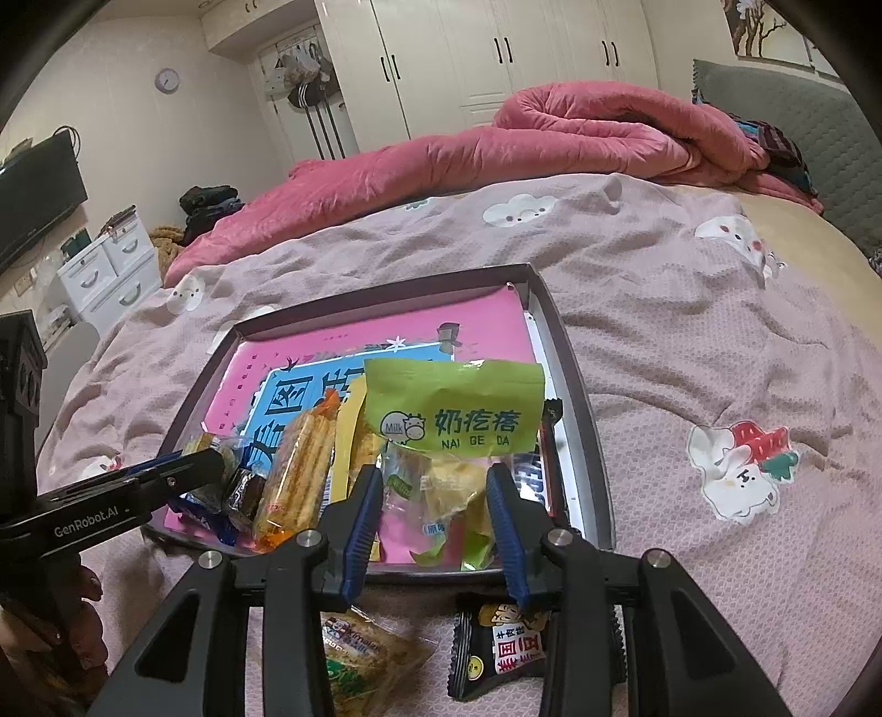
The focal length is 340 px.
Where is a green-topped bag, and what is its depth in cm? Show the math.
Position in the image: (476, 409)
Edge pixels: (364, 406), (541, 409)
Size in pixels = √((541 - 364)² + (409 - 406)²) = 177 px
Actual size ≈ 7.6 cm
Distance from the camera = focal length · actual size / size in pixels = 340 · 7.6 / 177 = 14.6 cm
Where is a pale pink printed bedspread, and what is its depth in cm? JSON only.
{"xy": [727, 376], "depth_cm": 16.7}
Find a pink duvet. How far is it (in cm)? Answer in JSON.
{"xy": [561, 128], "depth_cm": 61.2}
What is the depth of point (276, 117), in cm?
217.8
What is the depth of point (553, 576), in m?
0.066
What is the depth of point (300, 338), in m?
0.306
